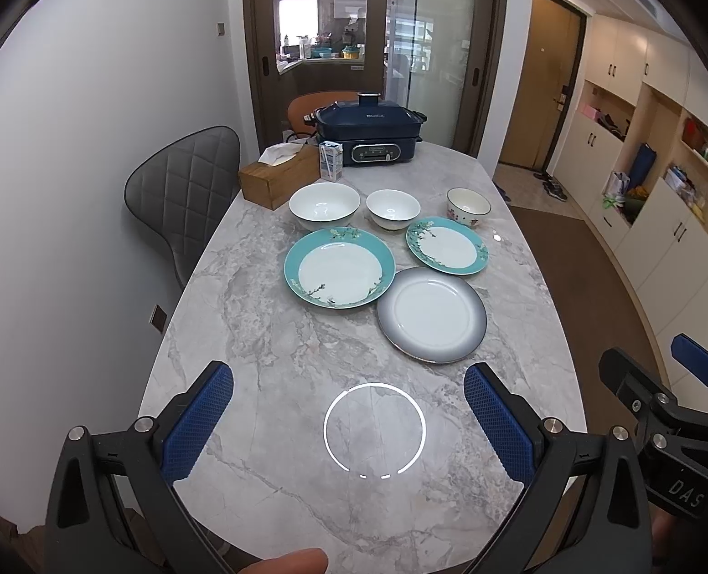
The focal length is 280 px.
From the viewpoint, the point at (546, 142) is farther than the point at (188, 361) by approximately 200 centimeters.
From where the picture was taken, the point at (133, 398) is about 76 centimeters away.
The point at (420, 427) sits 37 centimeters from the camera.
